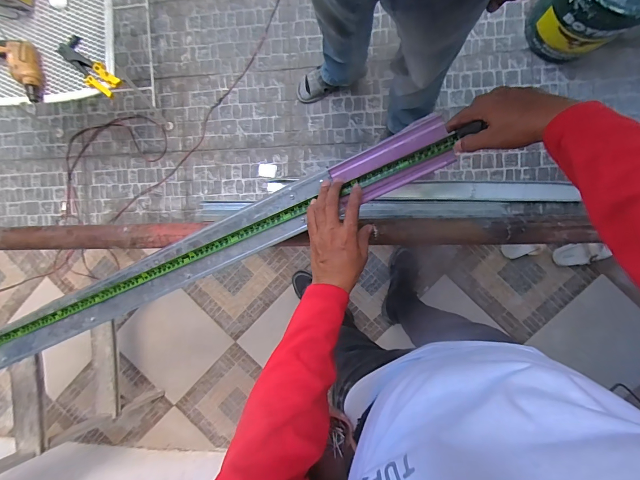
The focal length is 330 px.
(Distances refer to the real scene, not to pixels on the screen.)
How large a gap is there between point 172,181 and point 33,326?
88.9 cm

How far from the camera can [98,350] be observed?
4.287ft

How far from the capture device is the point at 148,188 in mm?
1455

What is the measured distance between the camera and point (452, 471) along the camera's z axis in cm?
21.2

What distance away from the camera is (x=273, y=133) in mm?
1366

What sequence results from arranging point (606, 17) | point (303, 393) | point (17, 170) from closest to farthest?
point (303, 393), point (606, 17), point (17, 170)

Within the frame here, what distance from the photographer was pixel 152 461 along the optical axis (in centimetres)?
146.5

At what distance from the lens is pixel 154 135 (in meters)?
1.422

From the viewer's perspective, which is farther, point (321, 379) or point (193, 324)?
point (193, 324)

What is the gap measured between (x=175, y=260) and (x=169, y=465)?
4.373 feet

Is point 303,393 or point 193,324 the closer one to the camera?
point 303,393

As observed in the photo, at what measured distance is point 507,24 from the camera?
123.4 centimetres

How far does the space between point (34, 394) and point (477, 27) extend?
203.5 cm

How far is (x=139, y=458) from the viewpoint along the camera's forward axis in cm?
148.6

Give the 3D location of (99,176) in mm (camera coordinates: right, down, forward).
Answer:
(-978, -281, 1473)

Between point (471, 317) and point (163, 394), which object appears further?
point (163, 394)

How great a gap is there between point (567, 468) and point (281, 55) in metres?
1.467

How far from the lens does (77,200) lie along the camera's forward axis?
58.91 inches

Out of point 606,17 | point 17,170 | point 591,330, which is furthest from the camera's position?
point 17,170

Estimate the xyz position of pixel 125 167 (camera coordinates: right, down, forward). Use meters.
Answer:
(-0.858, -0.322, 1.461)

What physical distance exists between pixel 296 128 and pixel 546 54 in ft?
3.127

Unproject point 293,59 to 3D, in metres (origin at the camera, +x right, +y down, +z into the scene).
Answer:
(-0.105, -0.729, 1.334)

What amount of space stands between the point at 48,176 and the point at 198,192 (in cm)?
73.7
